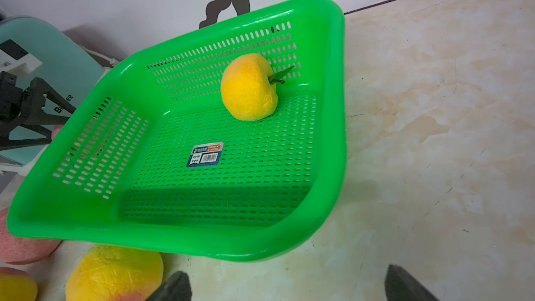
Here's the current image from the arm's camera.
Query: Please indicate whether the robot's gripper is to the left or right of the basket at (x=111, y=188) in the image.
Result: Right.
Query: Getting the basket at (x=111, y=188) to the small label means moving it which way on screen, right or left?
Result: Right.
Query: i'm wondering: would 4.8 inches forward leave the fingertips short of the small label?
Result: Yes.
